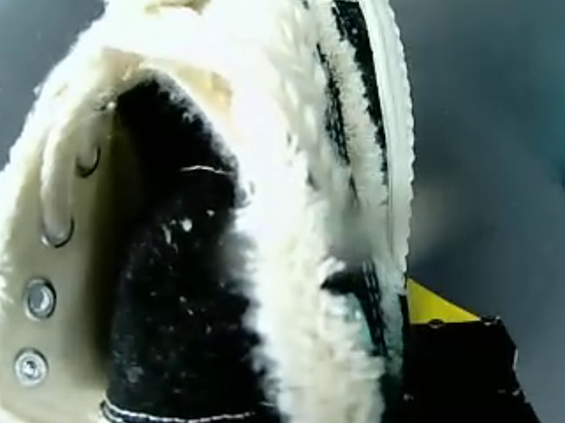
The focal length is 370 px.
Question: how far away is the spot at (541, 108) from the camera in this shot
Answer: It's 22.7 cm away.

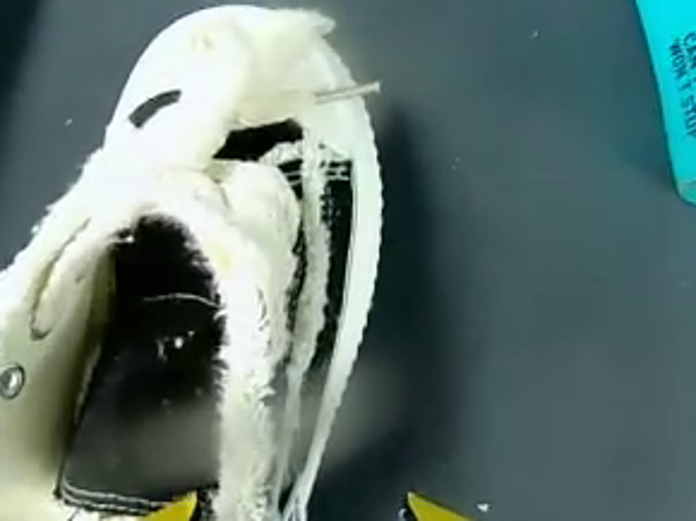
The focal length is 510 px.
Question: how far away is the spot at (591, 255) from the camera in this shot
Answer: It's 19.4 cm away.

